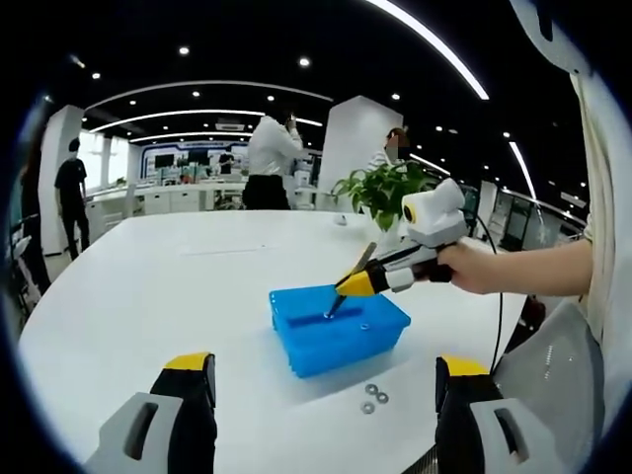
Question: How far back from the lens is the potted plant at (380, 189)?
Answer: ~67.3cm

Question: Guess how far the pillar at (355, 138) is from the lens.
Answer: ~274.4cm

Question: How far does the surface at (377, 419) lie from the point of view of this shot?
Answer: ~16.8cm

